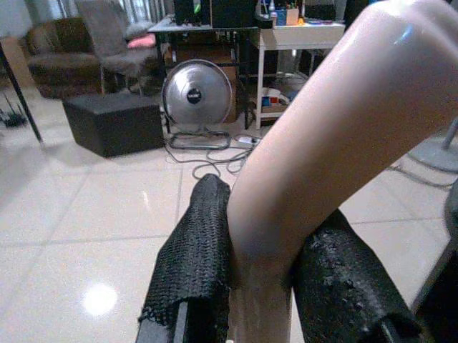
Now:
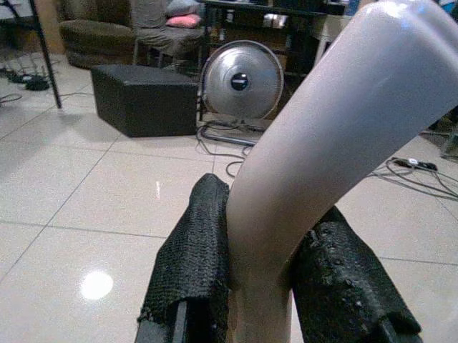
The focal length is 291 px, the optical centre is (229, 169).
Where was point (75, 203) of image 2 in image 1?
[67, 221]
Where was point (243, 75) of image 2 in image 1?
[197, 90]
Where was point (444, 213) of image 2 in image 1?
[376, 182]
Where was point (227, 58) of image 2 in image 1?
[181, 77]
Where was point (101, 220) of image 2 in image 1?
[91, 231]
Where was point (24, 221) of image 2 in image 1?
[27, 242]
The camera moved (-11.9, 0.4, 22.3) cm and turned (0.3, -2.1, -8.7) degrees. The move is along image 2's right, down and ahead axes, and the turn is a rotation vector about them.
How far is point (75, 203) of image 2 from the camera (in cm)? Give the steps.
In image 1: (67, 221)
Lens distortion: small
Without the rotation = (67, 221) rotated by (-0.3, 2.1, 8.7) degrees = (75, 198)
Disparity in y = 198 - 203 = -5 px, too small to triangulate
Estimated depth ≈ 102.0 cm
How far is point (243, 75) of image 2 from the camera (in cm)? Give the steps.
In image 1: (197, 90)
Lens distortion: small
Without the rotation = (197, 90) rotated by (-0.3, 2.1, 8.7) degrees = (220, 89)
Disparity in x = 220 - 243 = -23 px
Pixels from centre = 220 - 229 = -9 px
Depth = (focal length × move right - pixels from centre × move ahead) / disparity = (291 × (-11.9) - (-9) × 22.3) / (-23) = (-3462.9 - (-200.7)) / (-23) = -3262.2 / (-23) = 141.8 cm
